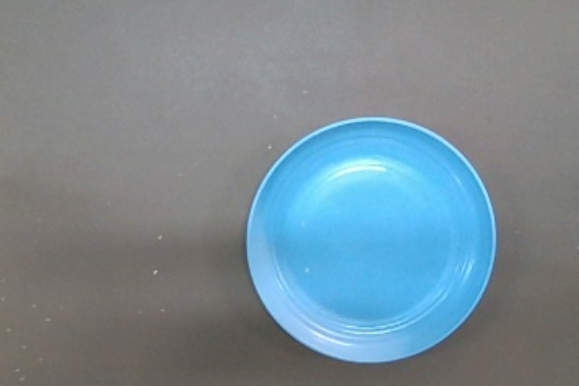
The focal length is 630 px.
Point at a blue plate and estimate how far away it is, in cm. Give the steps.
Pixel: (370, 233)
Endpoints: (248, 240), (495, 240)
Apparent size = 495 - 248 = 247 px
Real size ≈ 19.8 cm
Depth = focal length * real size / apparent size = 630 * 19.8 / 247 = 50.5 cm
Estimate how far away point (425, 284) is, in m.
0.521
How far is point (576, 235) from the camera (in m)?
0.523
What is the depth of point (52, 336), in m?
0.543
